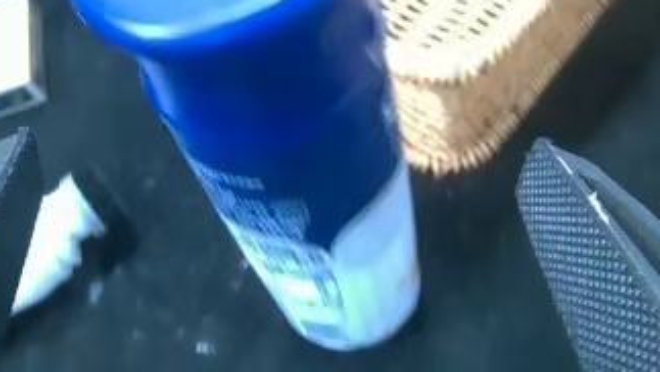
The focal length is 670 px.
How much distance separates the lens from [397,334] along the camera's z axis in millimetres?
235

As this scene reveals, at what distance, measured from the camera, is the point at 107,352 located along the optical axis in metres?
0.248

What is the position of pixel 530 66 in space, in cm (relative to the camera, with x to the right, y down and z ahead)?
(7.0, -4.3, 25.0)

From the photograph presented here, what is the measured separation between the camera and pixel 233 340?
0.243 metres

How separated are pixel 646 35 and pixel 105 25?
0.241 metres

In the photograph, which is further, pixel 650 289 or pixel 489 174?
pixel 489 174

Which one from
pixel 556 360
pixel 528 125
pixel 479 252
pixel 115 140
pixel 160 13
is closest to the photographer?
pixel 160 13

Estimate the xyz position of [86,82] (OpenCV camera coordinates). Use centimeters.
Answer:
(-11.9, -5.1, 31.3)

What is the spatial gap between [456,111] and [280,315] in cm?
9.5

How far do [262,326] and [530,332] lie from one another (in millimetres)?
91

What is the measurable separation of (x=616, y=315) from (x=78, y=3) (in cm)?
9.1

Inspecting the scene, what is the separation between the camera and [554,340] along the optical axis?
0.226 m

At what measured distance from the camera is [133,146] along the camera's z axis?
291mm

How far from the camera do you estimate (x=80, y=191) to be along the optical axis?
0.255 meters

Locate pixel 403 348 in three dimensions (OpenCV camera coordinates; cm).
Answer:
(2.4, 5.5, 23.2)

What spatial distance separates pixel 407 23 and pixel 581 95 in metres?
0.074

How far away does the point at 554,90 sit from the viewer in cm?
27.0

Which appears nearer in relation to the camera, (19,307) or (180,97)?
(180,97)

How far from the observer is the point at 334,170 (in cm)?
12.7

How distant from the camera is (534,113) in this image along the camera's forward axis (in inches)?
10.52

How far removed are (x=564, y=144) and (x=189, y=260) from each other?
148 mm

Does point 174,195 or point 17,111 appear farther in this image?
point 17,111

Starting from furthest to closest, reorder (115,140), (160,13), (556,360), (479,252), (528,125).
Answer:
(115,140), (528,125), (479,252), (556,360), (160,13)
